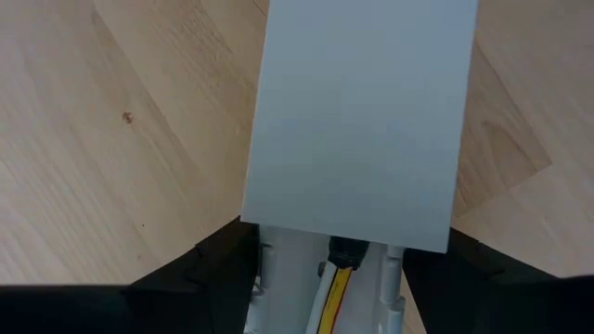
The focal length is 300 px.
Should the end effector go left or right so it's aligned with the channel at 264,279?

I'd say left.

